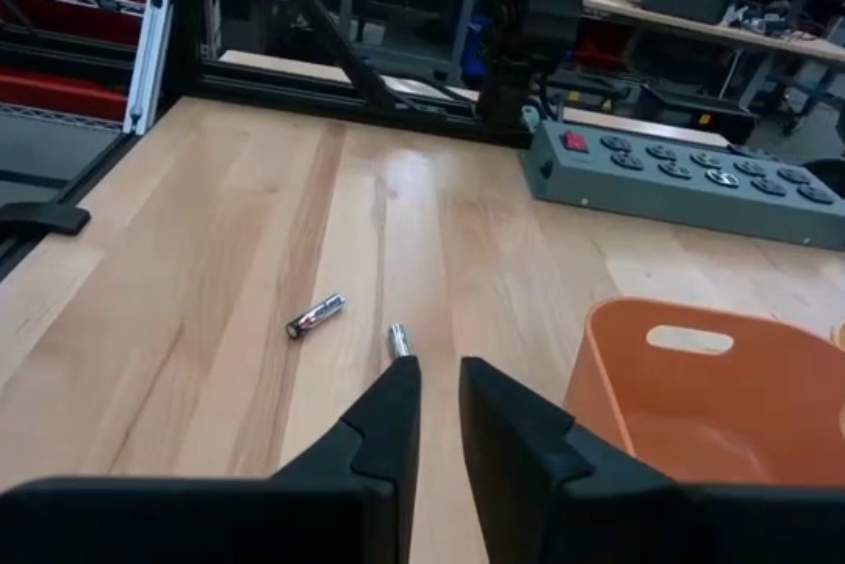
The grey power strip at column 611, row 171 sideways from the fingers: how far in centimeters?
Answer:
19.6 cm right
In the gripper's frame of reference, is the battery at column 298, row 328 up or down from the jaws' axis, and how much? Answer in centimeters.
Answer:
7.4 cm down
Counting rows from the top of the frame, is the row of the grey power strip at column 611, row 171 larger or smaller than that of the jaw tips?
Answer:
smaller
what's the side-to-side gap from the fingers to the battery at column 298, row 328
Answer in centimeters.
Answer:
6.7 cm left
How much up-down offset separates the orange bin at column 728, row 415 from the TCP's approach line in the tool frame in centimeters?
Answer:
10.7 cm down
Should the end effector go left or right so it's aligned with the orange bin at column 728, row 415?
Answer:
right
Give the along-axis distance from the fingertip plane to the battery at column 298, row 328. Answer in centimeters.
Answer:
17.8 cm
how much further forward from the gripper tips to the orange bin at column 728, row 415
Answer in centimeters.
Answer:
13.6 cm
